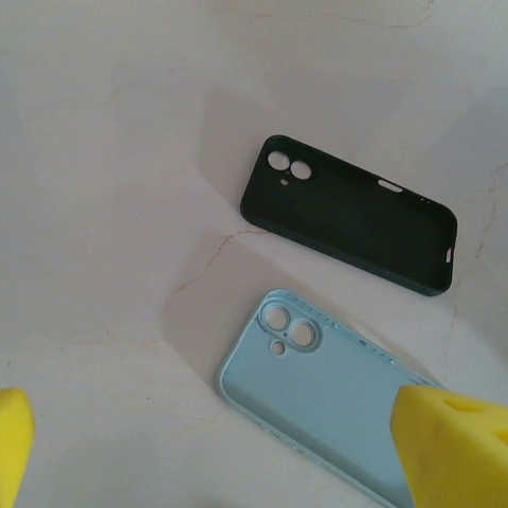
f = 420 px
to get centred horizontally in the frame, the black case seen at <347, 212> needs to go left.
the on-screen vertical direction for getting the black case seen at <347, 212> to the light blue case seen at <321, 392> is down
